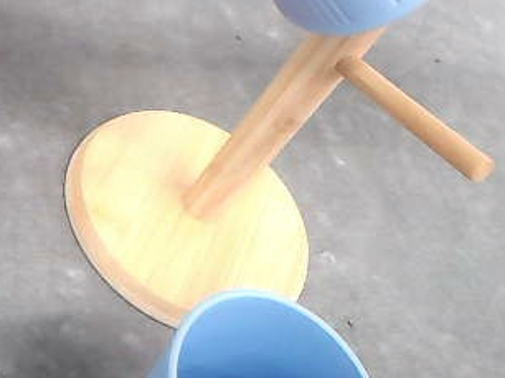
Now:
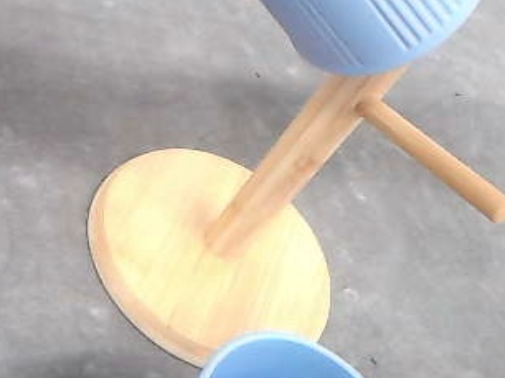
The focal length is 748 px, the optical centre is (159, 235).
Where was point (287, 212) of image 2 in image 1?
[266, 174]
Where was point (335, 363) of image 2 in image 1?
[312, 322]
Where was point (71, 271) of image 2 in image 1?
[48, 232]
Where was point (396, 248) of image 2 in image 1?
[374, 213]
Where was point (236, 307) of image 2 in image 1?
[214, 270]
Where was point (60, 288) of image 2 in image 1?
[36, 248]
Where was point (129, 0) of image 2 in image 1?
out of view
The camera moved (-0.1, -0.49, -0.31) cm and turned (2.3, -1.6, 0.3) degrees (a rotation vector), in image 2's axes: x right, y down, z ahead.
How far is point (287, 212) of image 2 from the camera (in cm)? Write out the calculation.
In image 1: (266, 174)
Lens distortion: small
With the camera's turn undone = (266, 174) rotated by (-2.3, 1.6, -0.3) degrees = (287, 203)
Disparity in y = 203 - 212 = -9 px, too small to triangulate
Depth by eye ≈ 47.4 cm
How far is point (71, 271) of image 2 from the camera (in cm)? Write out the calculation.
In image 1: (48, 232)
Lens distortion: small
With the camera's turn undone = (48, 232) rotated by (-2.3, 1.6, -0.3) degrees = (69, 263)
Disparity in y = 263 - 271 = -8 px, too small to triangulate
Depth by eye ≈ 39.3 cm
